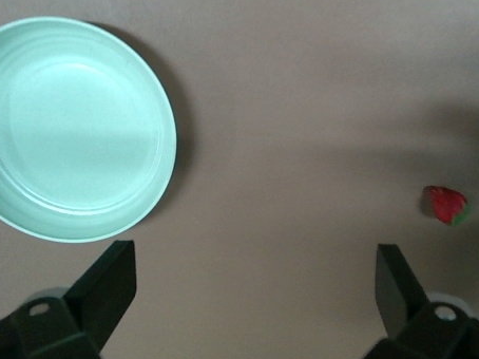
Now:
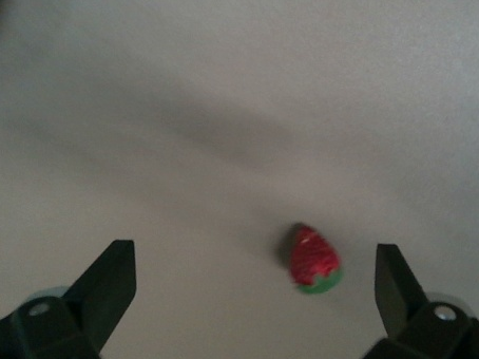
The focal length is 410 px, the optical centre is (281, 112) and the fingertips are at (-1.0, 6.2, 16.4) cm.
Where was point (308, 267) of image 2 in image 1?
[447, 209]
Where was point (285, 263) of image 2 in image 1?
[429, 214]
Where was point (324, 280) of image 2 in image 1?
[460, 213]
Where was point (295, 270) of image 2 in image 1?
[439, 216]
